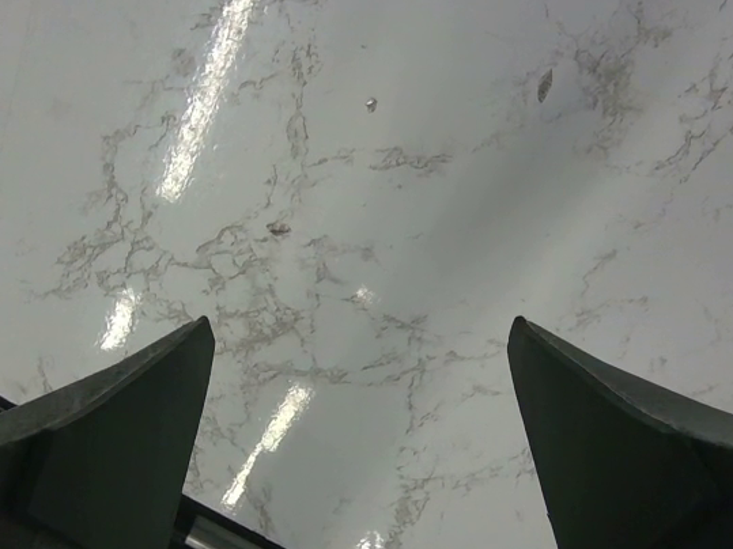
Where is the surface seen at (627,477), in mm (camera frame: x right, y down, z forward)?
(42, 32, 85)

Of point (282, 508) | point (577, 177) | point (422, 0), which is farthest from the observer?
point (282, 508)

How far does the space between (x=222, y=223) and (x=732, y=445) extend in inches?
10.43

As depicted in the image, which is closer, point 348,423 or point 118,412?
point 118,412

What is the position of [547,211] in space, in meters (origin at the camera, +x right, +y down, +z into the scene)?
(0.090, -0.031, 0.263)

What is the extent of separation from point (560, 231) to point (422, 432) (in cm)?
15.1

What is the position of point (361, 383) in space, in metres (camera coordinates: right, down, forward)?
(-0.003, 0.066, 0.324)

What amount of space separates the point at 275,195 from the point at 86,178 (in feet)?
0.363

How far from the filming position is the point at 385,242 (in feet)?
0.930

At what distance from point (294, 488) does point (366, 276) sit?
173 mm

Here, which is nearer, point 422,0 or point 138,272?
point 422,0

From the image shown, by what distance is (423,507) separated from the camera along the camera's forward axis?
358 millimetres

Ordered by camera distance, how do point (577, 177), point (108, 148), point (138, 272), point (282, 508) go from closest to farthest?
point (577, 177), point (108, 148), point (138, 272), point (282, 508)

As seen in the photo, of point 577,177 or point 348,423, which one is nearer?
point 577,177

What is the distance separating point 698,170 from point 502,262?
9.9 cm

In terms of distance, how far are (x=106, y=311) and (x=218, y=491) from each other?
0.153 m

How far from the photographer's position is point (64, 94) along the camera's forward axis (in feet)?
0.907

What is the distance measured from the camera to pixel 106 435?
0.091 m

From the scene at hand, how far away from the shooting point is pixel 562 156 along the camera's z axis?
25.2 centimetres

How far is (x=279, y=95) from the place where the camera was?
0.853 ft

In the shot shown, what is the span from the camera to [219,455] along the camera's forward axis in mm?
368

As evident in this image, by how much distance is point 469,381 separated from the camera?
311 millimetres

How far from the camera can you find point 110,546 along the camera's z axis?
0.093m
